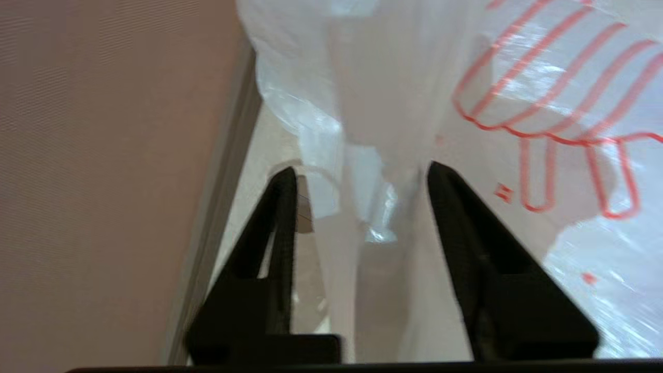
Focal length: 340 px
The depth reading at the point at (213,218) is 370 millimetres.
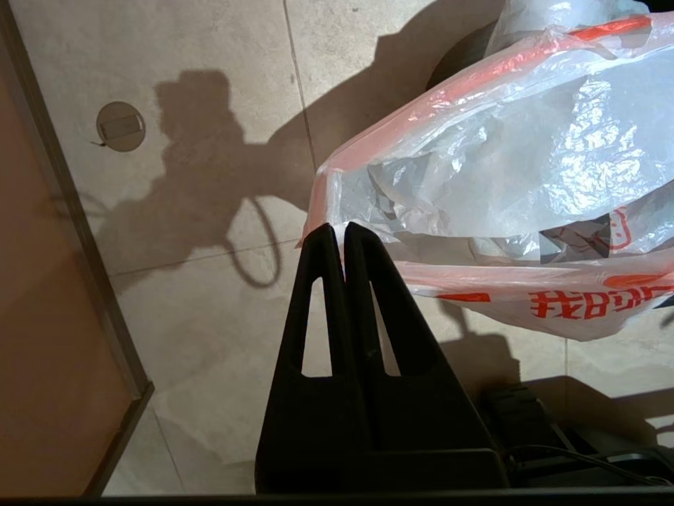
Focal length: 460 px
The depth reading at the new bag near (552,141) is 241 millimetres.
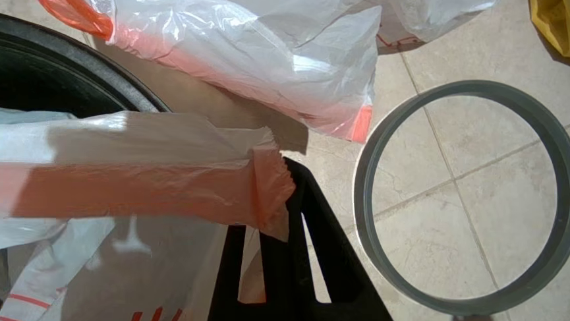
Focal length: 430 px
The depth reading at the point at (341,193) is 470 millimetres.
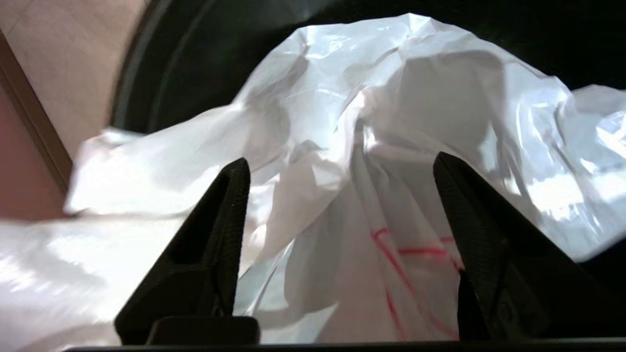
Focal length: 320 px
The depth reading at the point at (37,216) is 505 millimetres.
